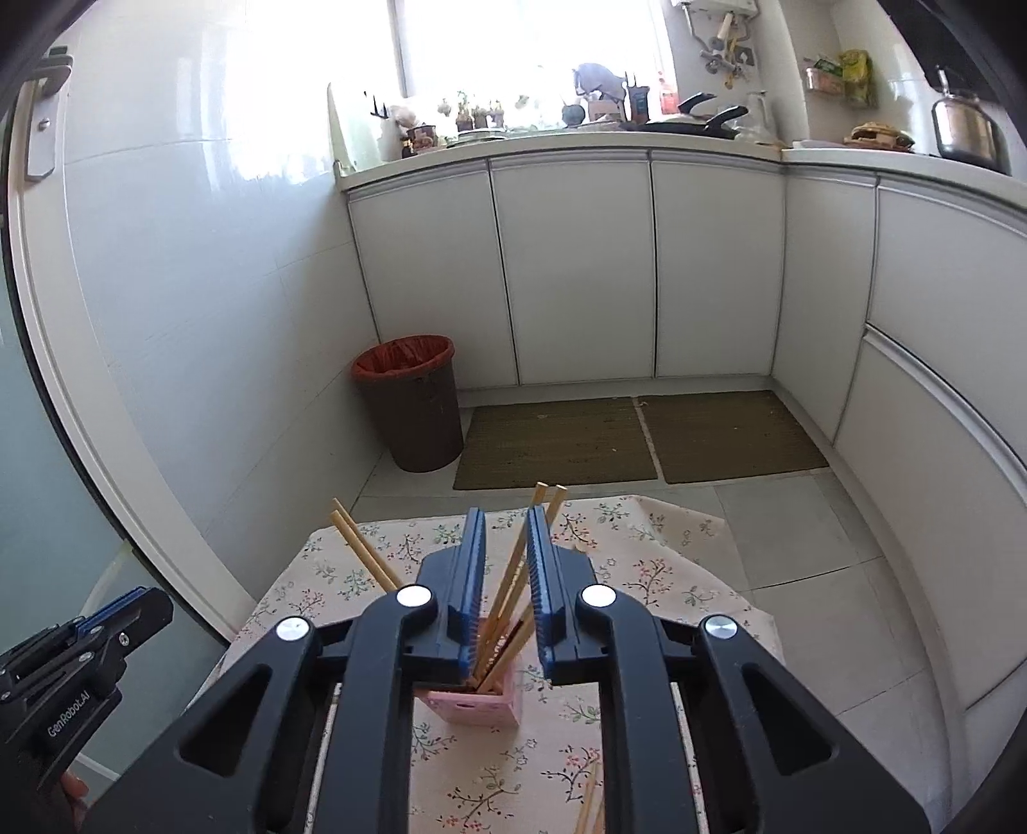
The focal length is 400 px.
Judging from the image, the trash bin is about 37.1 cm long.
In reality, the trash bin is 23.5 cm wide.
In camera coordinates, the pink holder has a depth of 24.4 cm.
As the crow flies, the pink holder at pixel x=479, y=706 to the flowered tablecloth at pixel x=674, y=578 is 24.4 cm.
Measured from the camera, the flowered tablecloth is 37.4 cm away.
